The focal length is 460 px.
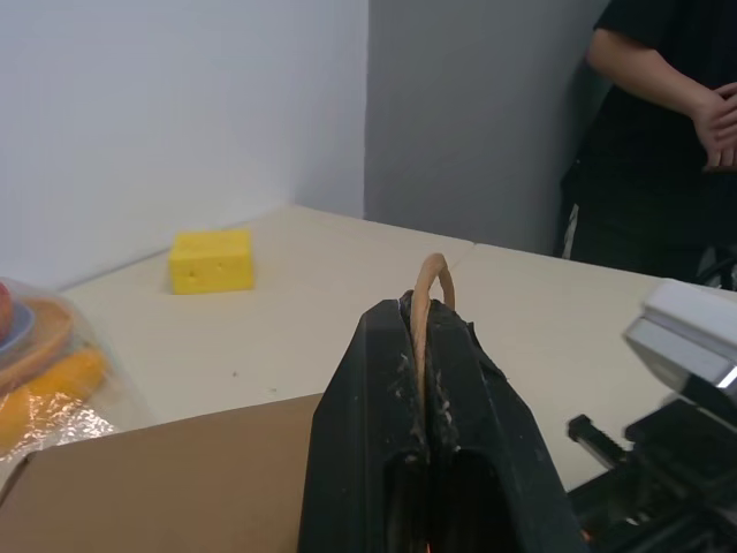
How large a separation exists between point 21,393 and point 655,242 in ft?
3.304

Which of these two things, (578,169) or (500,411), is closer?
(500,411)

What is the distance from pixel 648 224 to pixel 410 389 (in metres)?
0.993

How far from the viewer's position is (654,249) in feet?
2.957

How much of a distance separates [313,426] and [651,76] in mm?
986

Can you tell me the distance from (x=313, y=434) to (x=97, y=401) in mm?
417

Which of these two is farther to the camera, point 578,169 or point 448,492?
point 578,169

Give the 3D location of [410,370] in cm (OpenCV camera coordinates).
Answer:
(0.5, 1.4, 6.7)

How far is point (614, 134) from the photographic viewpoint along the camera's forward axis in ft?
2.904

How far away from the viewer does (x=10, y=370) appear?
1.126ft

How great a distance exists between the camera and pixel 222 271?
0.592 metres

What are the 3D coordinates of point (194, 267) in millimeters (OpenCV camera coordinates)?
(-232, -10, 584)

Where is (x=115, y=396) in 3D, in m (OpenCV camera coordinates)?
(-0.233, 0.109, 0.403)

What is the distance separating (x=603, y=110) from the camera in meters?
0.898

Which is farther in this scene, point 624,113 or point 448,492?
point 624,113

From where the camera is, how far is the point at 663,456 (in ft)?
0.520

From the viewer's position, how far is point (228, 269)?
1.944 feet

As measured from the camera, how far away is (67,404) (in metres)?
0.358

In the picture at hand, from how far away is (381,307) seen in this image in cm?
8.3

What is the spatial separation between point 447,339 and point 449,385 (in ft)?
0.034

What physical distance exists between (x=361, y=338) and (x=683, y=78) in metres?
0.982
